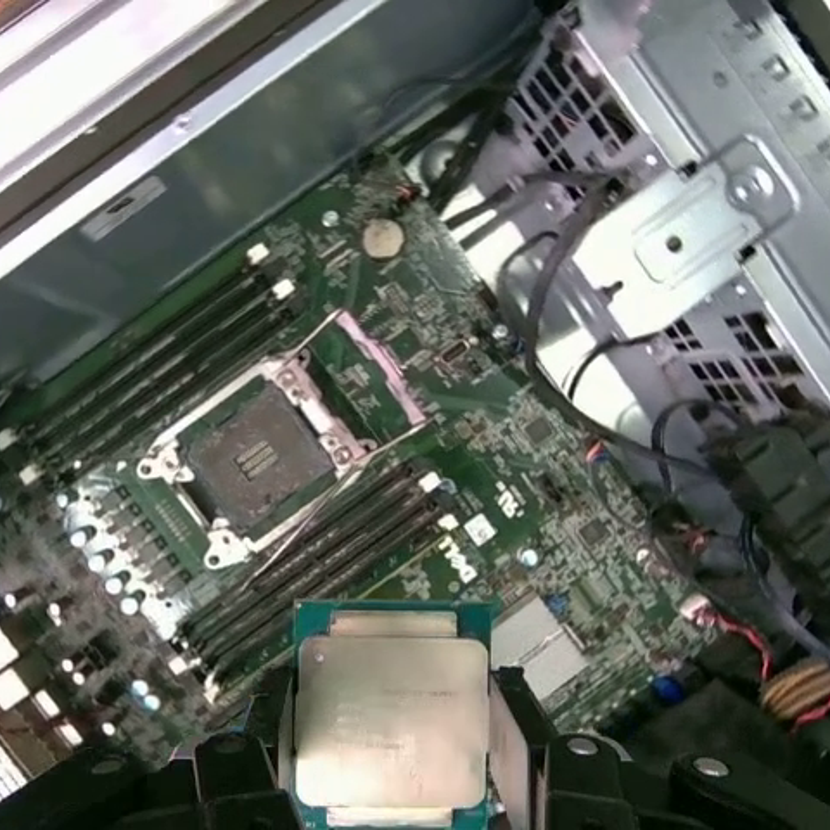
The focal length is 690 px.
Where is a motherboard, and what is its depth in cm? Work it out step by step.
Position in the image: (313, 424)
Edge pixels: (68, 725), (536, 399)
Apparent span = sqrt((536 - 68)^2 + (725 - 399)^2) = 570 px
True span: about 28.0 cm
Distance = focal length * true span / apparent span = 690 * 28.0 / 570 = 33.9 cm
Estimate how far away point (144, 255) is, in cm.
27.8
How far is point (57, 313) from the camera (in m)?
0.275
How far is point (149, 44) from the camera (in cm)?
34.9
